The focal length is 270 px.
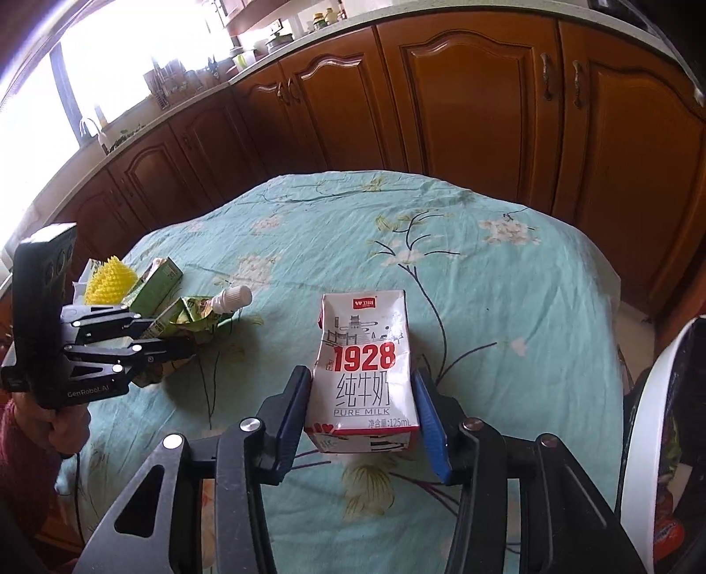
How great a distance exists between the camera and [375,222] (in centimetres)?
24.9

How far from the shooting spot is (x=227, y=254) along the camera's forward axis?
284mm

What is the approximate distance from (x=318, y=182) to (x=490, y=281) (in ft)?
1.38

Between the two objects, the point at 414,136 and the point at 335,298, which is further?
the point at 414,136

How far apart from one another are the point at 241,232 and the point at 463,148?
0.60 meters

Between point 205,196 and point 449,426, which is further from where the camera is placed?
point 205,196

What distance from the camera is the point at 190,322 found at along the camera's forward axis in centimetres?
16.6

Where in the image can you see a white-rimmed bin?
(640,419)

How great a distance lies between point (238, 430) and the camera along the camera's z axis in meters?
0.07

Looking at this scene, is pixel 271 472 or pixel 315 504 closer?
pixel 271 472

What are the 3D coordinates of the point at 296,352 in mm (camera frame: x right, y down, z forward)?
(-42, 33, 179)

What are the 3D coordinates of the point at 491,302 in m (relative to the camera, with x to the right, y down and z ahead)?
(0.087, 0.000, 0.164)

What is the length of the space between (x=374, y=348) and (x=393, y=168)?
0.83 m

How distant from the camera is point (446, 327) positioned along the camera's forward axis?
0.16 m

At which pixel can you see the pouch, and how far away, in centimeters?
(198, 311), 17.0 centimeters

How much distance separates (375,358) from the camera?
0.390 ft

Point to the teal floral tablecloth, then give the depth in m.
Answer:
(485,287), 0.172 m

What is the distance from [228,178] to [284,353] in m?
1.34

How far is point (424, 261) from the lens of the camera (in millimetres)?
201

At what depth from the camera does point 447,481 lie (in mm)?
62
